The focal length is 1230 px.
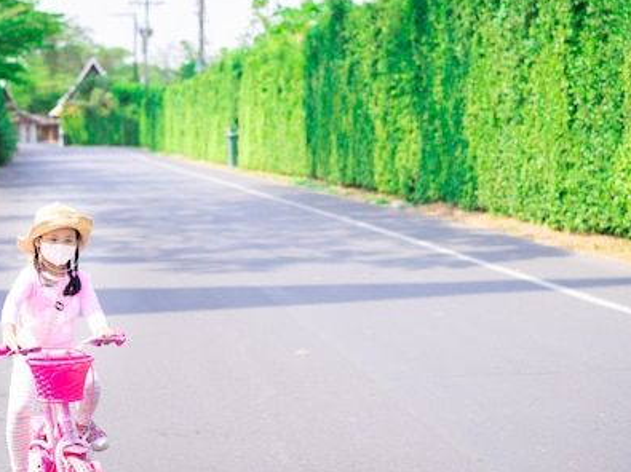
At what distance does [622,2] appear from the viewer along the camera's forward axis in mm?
15281

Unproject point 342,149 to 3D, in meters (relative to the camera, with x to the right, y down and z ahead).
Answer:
(0.65, -2.09, 29.79)

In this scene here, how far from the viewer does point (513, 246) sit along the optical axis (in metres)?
16.1

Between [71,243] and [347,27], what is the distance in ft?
79.6

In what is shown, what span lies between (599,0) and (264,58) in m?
25.3

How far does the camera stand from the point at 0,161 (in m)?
51.1

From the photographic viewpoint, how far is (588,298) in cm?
1138

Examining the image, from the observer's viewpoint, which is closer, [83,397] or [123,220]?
[83,397]

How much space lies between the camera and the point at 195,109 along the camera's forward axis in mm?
59696

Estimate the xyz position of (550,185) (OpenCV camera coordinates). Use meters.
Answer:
(3.33, -0.71, 17.67)

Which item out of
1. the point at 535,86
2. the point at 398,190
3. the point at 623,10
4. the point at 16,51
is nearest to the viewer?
the point at 623,10

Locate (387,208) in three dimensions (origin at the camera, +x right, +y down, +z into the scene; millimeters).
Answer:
(1385, -538, 23905)

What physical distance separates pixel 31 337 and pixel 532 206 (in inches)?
554

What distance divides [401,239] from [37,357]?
12569 millimetres

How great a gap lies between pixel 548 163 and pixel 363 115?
10.5 meters

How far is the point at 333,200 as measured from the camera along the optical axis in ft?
85.6

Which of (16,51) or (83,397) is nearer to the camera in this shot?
(83,397)

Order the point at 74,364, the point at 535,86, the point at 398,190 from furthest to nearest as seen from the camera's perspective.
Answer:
the point at 398,190 > the point at 535,86 > the point at 74,364

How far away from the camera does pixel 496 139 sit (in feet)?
65.9

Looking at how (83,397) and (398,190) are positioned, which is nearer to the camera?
(83,397)

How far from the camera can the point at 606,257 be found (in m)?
14.7

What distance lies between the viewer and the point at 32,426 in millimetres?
5293

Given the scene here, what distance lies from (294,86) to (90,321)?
3096cm
